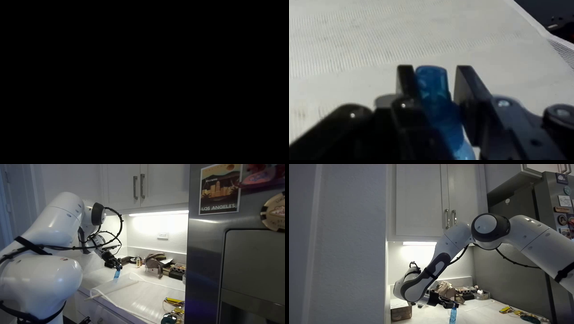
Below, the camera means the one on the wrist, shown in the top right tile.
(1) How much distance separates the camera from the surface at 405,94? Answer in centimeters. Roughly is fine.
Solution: about 14 cm
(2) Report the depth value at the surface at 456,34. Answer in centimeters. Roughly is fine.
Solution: about 38 cm
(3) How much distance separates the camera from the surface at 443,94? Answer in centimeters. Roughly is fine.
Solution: about 16 cm
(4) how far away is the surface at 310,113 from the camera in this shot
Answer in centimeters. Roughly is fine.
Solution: about 28 cm
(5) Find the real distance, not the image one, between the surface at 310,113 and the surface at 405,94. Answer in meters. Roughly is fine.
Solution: about 0.17 m
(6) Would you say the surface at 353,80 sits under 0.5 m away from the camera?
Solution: yes
